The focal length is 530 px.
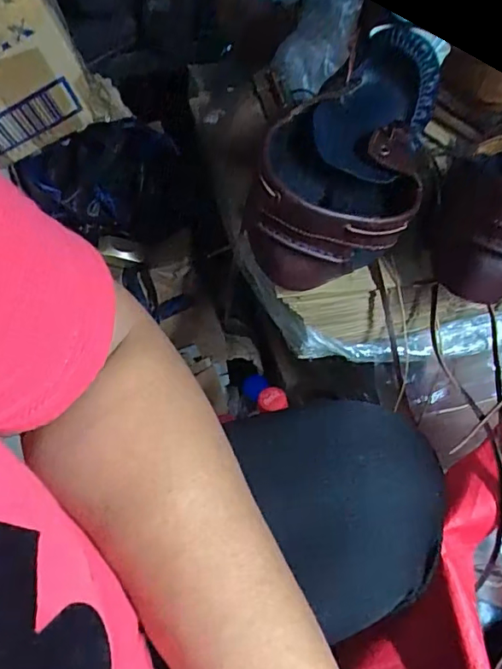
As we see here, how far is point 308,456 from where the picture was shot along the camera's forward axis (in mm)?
380

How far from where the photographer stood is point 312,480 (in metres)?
0.382

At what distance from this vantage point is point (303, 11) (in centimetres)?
54.4

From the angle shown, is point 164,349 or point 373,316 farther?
point 373,316

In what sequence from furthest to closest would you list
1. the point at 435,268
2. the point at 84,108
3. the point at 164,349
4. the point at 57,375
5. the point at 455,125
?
the point at 455,125, the point at 84,108, the point at 435,268, the point at 164,349, the point at 57,375

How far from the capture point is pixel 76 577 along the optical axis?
15.3 cm

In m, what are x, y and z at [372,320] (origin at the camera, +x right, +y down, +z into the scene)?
(0.098, -0.011, 0.425)

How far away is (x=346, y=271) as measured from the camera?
1.294 ft

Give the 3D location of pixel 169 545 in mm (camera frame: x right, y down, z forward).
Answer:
(-33, 86, 216)

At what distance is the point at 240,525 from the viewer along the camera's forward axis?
0.225m

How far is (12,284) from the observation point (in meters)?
0.199

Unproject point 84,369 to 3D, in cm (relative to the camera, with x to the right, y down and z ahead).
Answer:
(-6.6, 1.4, 21.0)

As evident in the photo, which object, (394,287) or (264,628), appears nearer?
(264,628)

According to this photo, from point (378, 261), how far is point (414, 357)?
84 mm

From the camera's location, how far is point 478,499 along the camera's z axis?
0.385 m

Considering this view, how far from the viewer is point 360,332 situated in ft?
1.404

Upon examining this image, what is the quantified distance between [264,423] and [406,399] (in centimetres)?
13.9

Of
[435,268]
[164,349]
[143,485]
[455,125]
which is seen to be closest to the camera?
[143,485]

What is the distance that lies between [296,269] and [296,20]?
331 millimetres

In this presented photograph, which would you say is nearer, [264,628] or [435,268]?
[264,628]

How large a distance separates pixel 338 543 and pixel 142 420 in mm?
213

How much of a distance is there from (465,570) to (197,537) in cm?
25.9

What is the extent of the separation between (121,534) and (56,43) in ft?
1.270
